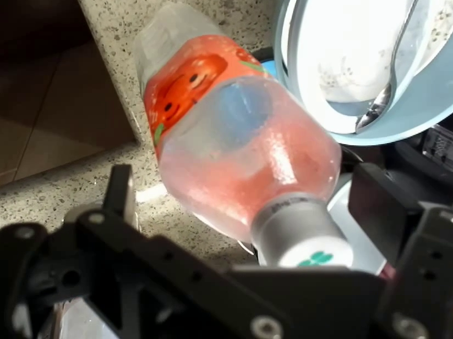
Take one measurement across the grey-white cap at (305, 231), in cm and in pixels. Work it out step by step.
Real size ≈ 3.3 cm
Edges: (251, 232), (341, 231)
Size in the image = √((341 - 251)² + (232 - 231)²) = 90 px
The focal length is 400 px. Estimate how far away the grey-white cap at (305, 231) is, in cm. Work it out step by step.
Distance from the camera = focal length × real size / size in the image = 400 × 3.3 / 90 = 14.7 cm
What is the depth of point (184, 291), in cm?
8.1
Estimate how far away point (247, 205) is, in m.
0.171
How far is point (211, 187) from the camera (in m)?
0.181
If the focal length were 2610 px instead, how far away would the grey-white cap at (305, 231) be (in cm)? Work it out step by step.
Distance from the camera = focal length × real size / size in the image = 2610 × 3.3 / 90 = 95.7 cm
